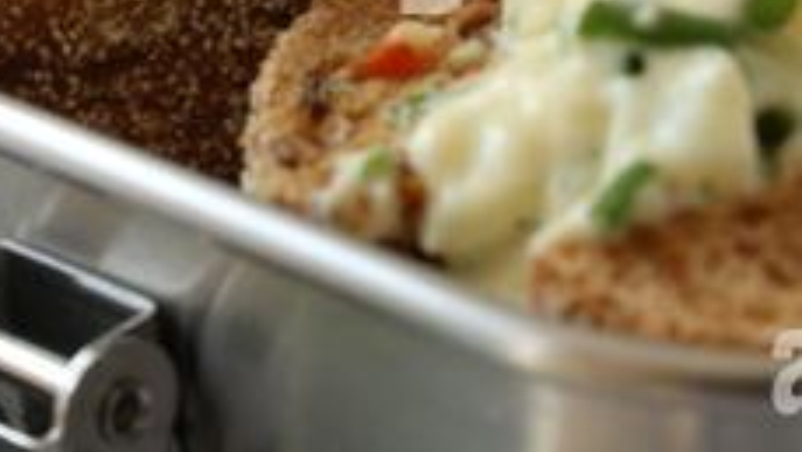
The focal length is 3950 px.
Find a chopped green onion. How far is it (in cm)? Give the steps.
Pixel: (653, 29)
Edge pixels: (579, 22), (737, 36)
Size in pixels = √((737 - 579)² + (36 - 22)²) = 159 px
Actual size ≈ 1.2 cm
Depth = focal length × actual size / size in pixels = 3950 × 1.2 / 159 = 29.8 cm
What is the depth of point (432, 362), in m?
0.297
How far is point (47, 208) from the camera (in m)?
0.320
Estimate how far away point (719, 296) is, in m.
0.302
